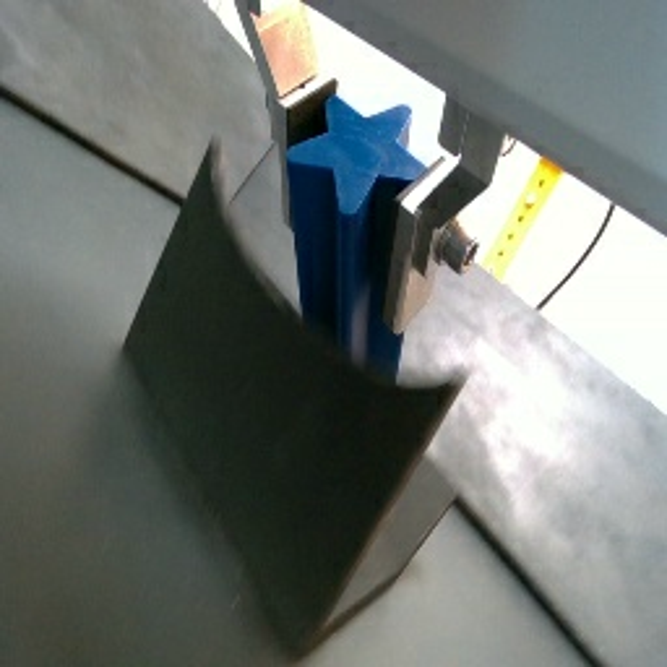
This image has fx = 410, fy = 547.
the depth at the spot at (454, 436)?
33.6 centimetres
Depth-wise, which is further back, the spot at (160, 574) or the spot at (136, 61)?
the spot at (136, 61)
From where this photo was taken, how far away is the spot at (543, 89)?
6.6 centimetres
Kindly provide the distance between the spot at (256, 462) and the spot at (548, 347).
35.4 centimetres
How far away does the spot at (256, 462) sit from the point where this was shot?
13.1 centimetres
